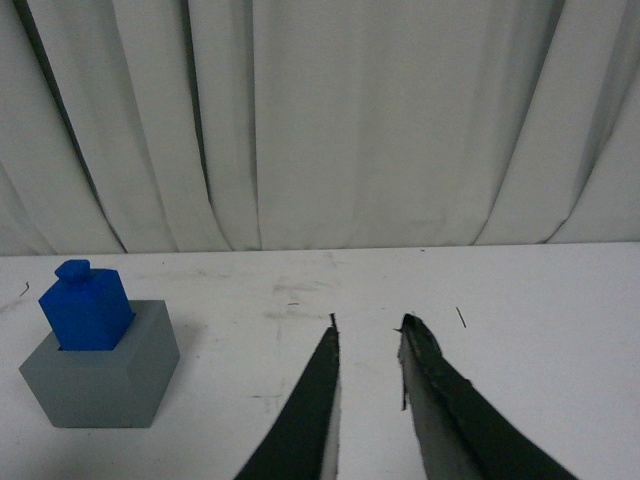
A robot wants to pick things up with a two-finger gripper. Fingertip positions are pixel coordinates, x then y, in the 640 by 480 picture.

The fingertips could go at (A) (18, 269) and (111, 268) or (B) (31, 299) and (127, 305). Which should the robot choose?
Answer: B

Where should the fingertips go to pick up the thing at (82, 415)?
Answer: [[28, 301], [134, 296]]

